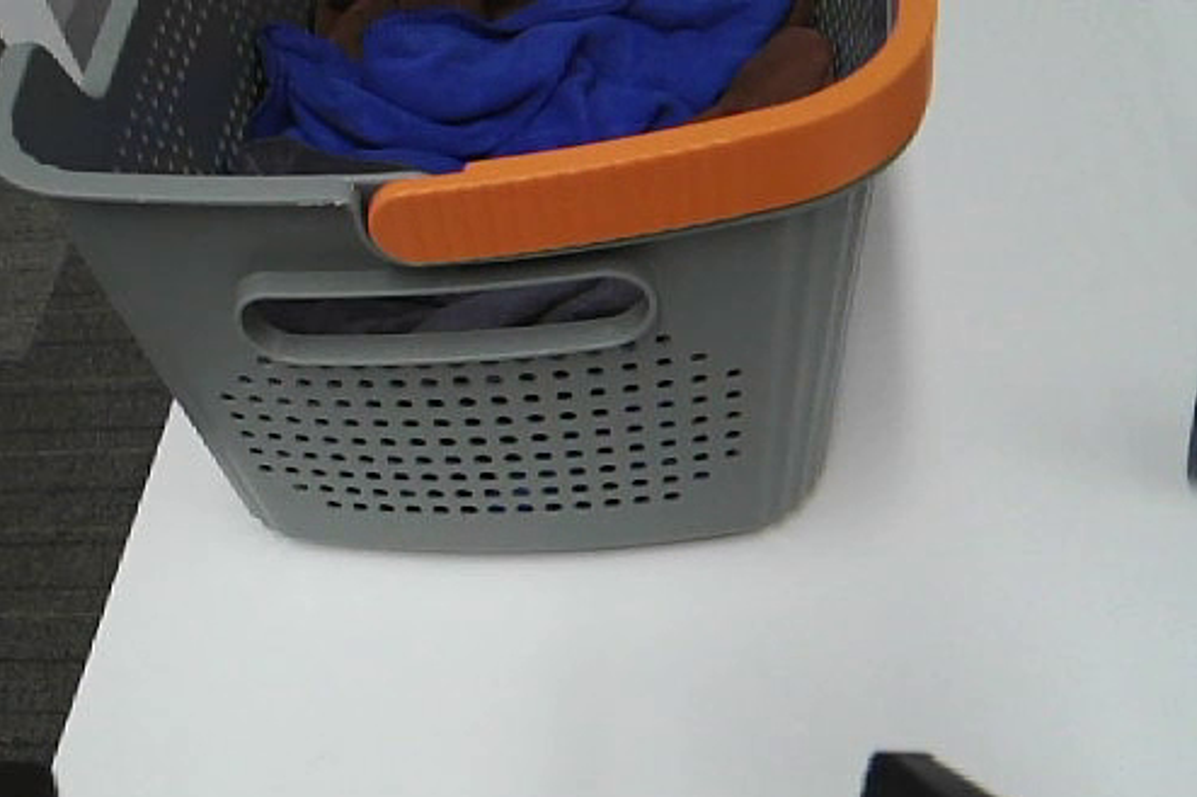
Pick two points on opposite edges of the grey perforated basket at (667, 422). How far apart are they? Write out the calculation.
True size ≈ 27.0 cm
Edge pixels: (4, 176), (826, 435)
Apparent size = √((826 - 4)² + (435 - 176)²) = 862 px
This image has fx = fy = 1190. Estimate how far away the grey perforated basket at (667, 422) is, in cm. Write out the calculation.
Distance = focal length · true size / apparent size = 1190 · 27.0 / 862 = 37.3 cm
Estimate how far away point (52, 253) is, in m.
1.791
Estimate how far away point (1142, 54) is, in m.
0.552
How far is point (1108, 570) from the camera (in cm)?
41.1
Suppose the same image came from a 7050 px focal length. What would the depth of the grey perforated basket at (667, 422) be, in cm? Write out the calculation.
Distance = focal length · true size / apparent size = 7050 · 27.0 / 862 = 220.8 cm
